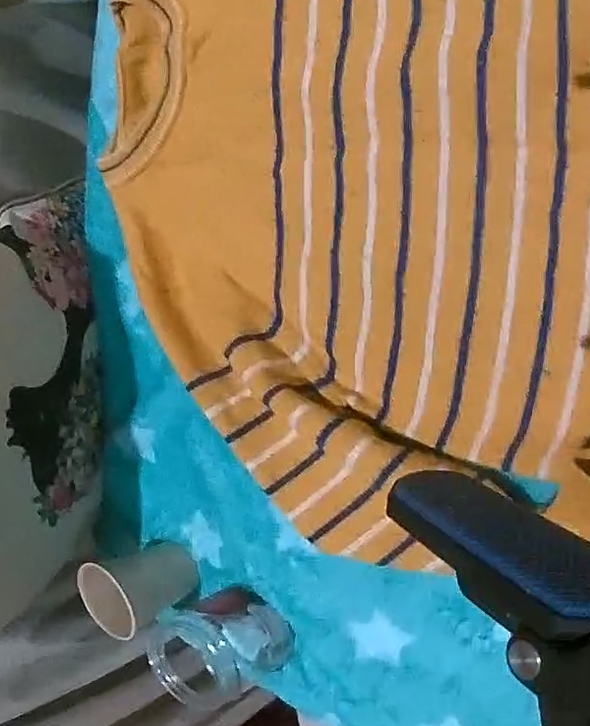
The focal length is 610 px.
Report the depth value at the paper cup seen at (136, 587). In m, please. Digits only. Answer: 0.461
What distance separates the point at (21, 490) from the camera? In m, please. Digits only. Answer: 0.416
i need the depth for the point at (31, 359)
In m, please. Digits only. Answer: 0.407
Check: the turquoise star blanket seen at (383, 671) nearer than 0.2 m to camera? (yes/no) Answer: No
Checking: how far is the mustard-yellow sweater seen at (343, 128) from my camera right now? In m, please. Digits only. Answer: 0.308
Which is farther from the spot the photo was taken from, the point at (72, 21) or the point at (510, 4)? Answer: point at (72, 21)
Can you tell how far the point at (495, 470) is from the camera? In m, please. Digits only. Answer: 0.324
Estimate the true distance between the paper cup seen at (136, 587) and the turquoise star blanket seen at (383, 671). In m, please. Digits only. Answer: 0.204
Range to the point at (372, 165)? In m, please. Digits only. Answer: 0.307
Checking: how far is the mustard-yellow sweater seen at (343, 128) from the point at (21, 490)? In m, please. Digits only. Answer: 0.339
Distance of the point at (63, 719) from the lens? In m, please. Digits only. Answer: 0.585
